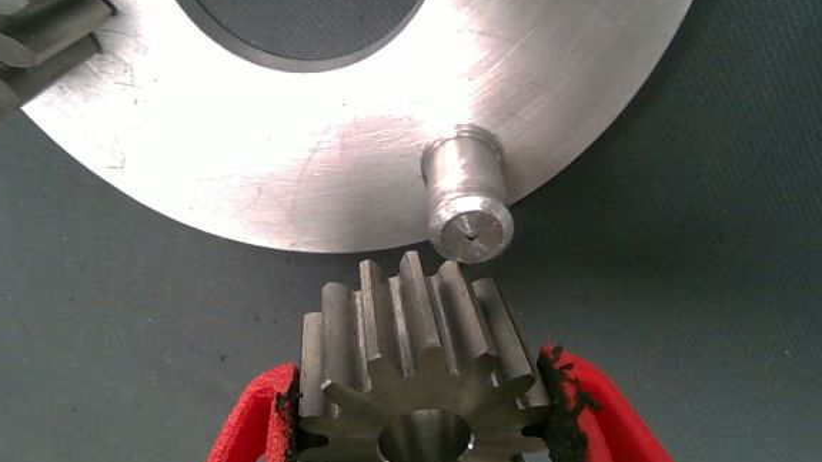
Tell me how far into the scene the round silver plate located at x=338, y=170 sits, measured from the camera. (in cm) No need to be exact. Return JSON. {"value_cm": 12}
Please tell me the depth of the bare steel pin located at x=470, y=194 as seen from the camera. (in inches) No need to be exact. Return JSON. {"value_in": 4}
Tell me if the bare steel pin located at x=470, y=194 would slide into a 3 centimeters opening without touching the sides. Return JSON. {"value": true}
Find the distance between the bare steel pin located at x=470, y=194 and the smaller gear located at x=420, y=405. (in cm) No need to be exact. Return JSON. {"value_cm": 4}
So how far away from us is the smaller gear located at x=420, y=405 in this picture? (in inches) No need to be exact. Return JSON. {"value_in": 3}
